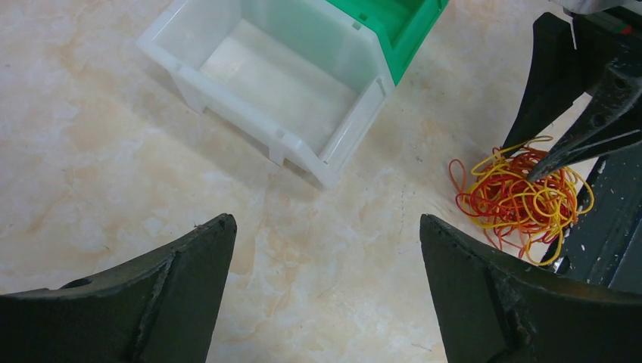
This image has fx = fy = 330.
(1) Tell me the sideways offset of the white bin @ (275, 62) relative to the end effector. Measure in meters. No need to be exact. Number only. Count right as positive.
Solution: -0.05
(2) Tell me whether the jaws would still fall short of the white bin @ (275, 62) once pushed 0.3 m along their axis. True or false?
Solution: False
